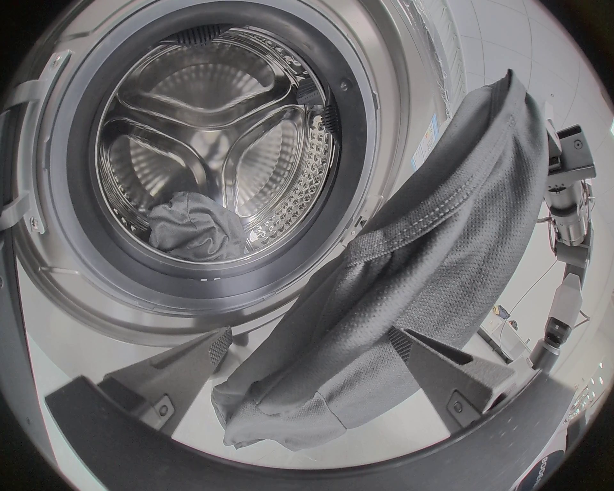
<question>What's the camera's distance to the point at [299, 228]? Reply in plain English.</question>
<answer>Its depth is about 0.279 m.</answer>
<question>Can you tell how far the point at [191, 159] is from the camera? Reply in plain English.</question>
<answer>It's roughly 0.287 m from the lens.</answer>
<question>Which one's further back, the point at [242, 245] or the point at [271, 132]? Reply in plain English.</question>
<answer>The point at [271, 132] is further.</answer>
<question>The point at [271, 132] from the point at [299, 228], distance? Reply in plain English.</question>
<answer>0.278 m</answer>
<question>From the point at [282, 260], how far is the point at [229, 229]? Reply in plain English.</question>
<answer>About 0.114 m apart.</answer>
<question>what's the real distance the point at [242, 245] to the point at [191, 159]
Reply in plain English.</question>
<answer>Estimated: 0.219 m.</answer>
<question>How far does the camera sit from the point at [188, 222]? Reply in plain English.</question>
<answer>It's about 0.219 m away.</answer>
